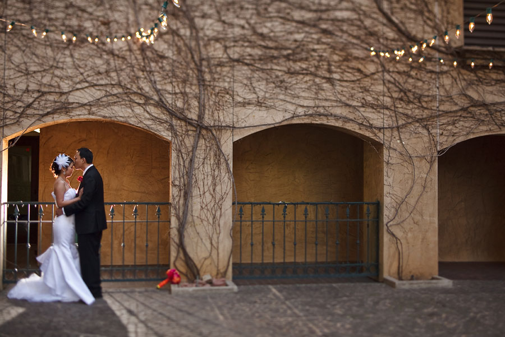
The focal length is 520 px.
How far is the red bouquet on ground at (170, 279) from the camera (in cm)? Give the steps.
Edge pixels: (156, 285), (180, 279)
Physical size ≈ 31.8 cm
Size in pixels = √((180 - 156)² + (285 - 279)²) = 25 px
Depth = focal length × physical size / size in pixels = 520 × 31.8 / 25 = 661.4 cm
